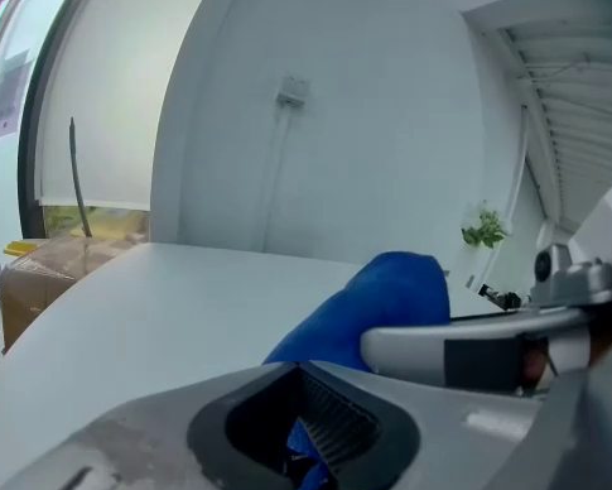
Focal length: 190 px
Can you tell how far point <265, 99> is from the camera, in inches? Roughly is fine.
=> 20
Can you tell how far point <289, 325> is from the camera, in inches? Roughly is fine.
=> 10
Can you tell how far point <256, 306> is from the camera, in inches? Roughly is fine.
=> 11
